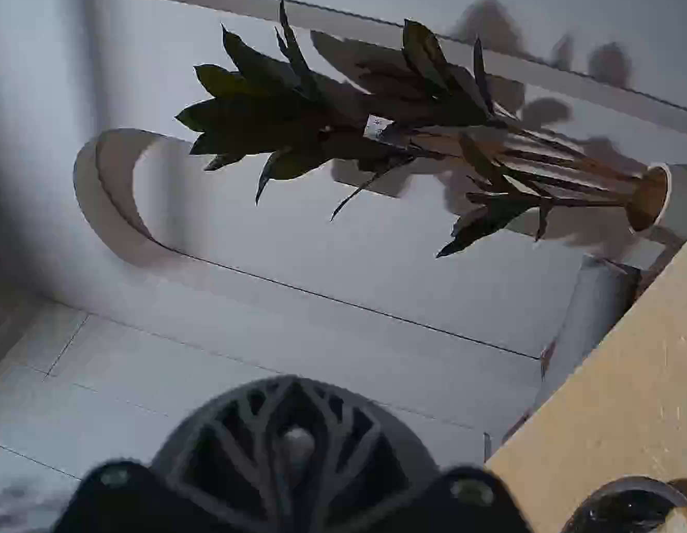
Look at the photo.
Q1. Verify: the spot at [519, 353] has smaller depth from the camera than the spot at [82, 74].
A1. No.

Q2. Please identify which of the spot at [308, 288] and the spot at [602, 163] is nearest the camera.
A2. The spot at [602, 163].

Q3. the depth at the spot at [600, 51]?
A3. 1.45 m.

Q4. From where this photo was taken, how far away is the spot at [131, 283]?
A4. 2.36 m.

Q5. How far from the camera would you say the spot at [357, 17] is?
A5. 1.51 m.

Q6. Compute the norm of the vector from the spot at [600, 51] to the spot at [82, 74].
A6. 1.69 m.

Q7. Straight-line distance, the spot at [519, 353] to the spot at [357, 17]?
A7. 1.68 m.

